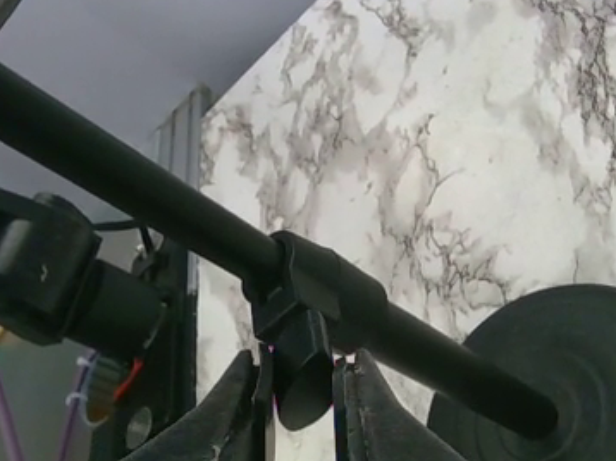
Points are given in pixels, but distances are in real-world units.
[INFO] measured distance the point at column 530, row 246 to the point at column 269, row 377: 8in
[INFO] est. distance the point at column 83, row 102 to the point at column 513, row 184: 21in
[INFO] closer to viewer the point at column 83, row 102 vs the point at column 539, row 143: the point at column 539, row 143
[INFO] the point at column 517, row 236 camera depth: 12in
[INFO] the point at column 513, row 184 camera depth: 13in
